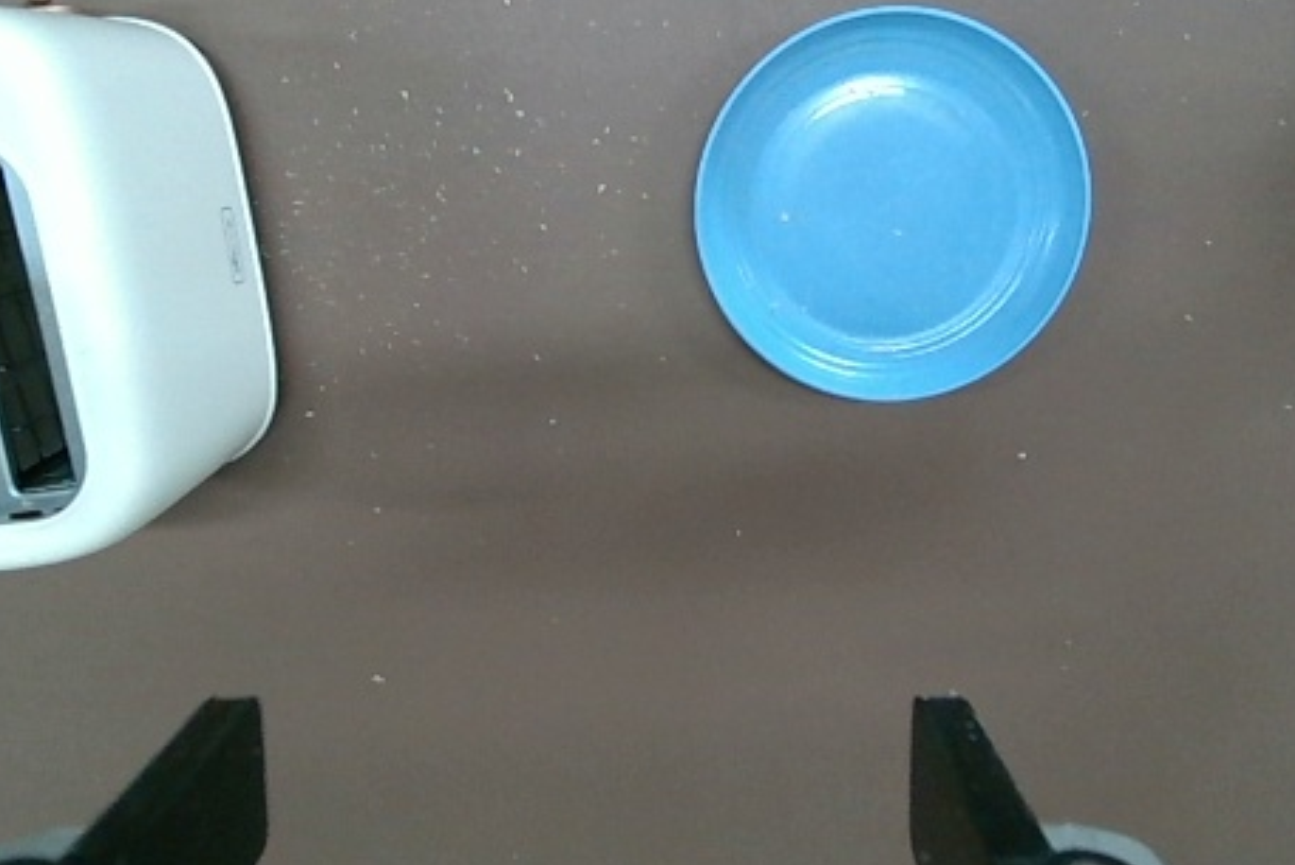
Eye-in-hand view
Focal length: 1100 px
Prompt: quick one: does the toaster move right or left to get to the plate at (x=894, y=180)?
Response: right

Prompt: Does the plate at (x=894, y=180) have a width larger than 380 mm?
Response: No.

